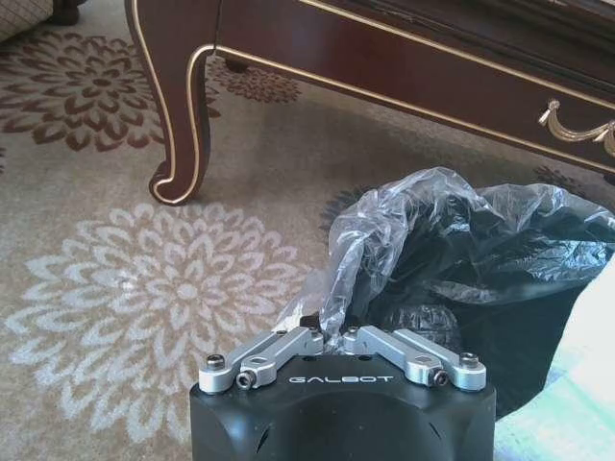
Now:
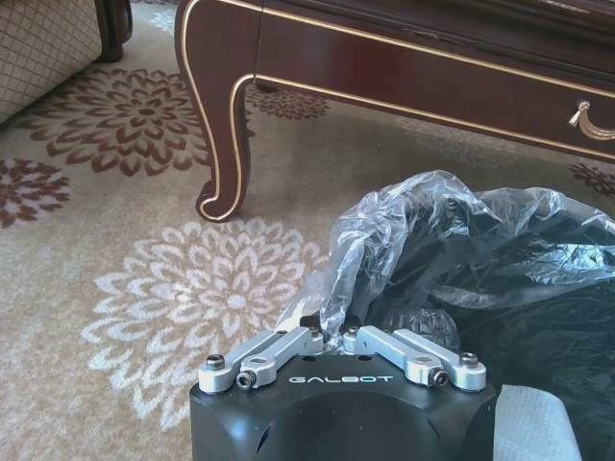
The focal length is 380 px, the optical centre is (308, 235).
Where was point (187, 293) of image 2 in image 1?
[133, 281]
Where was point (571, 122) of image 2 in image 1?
[540, 121]
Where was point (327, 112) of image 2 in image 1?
[298, 97]
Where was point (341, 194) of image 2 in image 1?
[307, 183]
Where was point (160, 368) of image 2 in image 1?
[96, 362]
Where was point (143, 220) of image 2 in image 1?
[89, 199]
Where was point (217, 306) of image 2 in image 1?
[166, 296]
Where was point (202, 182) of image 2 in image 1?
[158, 162]
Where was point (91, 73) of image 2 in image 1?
[40, 35]
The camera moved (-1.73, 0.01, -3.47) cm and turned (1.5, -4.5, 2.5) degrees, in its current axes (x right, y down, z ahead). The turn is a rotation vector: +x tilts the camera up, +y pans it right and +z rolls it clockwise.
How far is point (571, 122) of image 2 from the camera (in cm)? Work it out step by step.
Match in image 1: (540, 121)
Lens distortion: small
Without the rotation = (540, 121) rotated by (-1.5, 4.5, -2.5) degrees = (576, 115)
Parallax in y = 115 - 122 = -7 px, too small to triangulate
Depth ≈ 58.7 cm
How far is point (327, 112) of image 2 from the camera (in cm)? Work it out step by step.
Match in image 1: (298, 97)
Lens distortion: small
Without the rotation = (298, 97) rotated by (-1.5, 4.5, -2.5) degrees = (322, 108)
Parallax in x = 322 - 327 = -5 px, too small to triangulate
Depth ≈ 124.3 cm
